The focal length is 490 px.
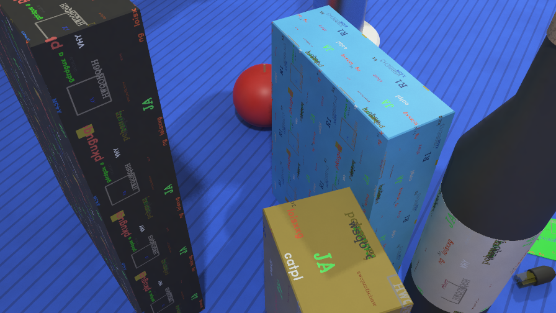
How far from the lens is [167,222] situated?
345mm

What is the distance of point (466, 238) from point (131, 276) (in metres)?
0.240

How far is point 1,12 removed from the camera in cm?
23.8

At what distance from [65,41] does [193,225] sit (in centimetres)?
32.7

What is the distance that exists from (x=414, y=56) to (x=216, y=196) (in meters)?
0.379

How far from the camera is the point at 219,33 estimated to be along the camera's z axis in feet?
2.538

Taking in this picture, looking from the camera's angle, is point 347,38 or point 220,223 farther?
point 220,223

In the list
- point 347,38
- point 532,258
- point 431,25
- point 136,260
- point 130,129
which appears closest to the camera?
point 130,129

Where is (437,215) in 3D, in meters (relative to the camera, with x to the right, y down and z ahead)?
(0.120, 0.044, 0.370)

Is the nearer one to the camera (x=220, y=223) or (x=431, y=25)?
(x=220, y=223)

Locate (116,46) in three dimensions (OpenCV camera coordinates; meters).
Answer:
(-0.078, -0.053, 0.238)

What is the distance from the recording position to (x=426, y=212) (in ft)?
1.762

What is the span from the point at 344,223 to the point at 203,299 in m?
0.208

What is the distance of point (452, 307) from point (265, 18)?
55.1cm

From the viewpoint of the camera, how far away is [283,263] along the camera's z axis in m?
0.296

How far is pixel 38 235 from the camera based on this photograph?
0.513 m

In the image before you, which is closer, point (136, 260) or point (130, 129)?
point (130, 129)

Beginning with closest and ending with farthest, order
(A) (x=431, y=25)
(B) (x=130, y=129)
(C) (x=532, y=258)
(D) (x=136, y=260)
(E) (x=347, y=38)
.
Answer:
(B) (x=130, y=129), (D) (x=136, y=260), (E) (x=347, y=38), (C) (x=532, y=258), (A) (x=431, y=25)

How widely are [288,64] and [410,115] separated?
11.9cm

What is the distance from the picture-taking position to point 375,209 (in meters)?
0.359

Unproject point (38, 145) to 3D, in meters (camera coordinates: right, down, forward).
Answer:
(-0.292, -0.013, 0.602)

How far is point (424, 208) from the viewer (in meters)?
0.540

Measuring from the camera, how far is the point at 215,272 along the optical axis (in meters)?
0.485
